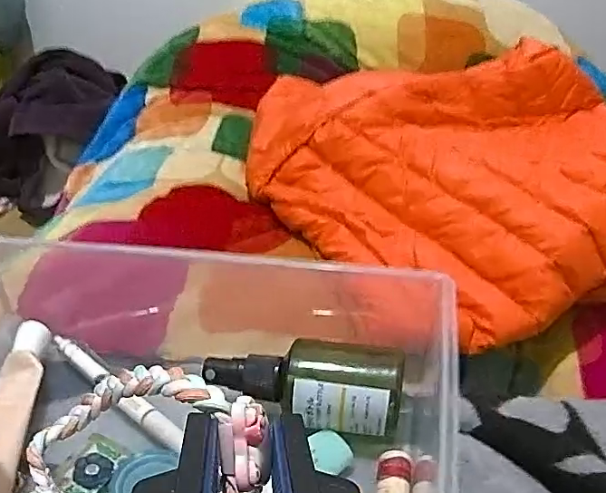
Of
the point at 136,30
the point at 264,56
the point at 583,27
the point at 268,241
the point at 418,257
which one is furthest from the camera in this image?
the point at 136,30

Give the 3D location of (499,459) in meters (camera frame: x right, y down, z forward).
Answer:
(0.089, 0.091, 0.224)

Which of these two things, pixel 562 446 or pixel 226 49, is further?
pixel 226 49

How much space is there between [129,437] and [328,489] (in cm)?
16.4

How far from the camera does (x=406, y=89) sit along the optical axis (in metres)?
0.56

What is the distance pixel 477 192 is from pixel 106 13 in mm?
1579

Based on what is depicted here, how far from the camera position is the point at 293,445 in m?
0.10

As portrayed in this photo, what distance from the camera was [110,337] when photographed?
0.29 metres

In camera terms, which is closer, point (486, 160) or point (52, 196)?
point (486, 160)

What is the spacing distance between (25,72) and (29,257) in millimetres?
879

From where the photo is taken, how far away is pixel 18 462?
0.23 metres

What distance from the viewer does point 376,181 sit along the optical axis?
1.714 feet

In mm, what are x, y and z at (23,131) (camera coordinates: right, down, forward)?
(-476, -208, 869)

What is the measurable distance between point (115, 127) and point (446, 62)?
1.640 feet

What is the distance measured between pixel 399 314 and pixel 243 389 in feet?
0.26

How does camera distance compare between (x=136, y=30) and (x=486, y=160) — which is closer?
(x=486, y=160)

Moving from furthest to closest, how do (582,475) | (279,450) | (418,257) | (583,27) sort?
1. (583,27)
2. (418,257)
3. (582,475)
4. (279,450)

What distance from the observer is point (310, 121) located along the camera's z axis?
58.6 centimetres

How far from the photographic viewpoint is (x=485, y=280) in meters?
0.43

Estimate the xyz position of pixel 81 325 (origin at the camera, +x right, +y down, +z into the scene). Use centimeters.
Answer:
(-12.4, 4.4, 29.6)

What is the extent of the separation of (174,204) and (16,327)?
281mm

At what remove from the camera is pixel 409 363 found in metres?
0.26

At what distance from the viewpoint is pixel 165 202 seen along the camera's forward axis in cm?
56.9
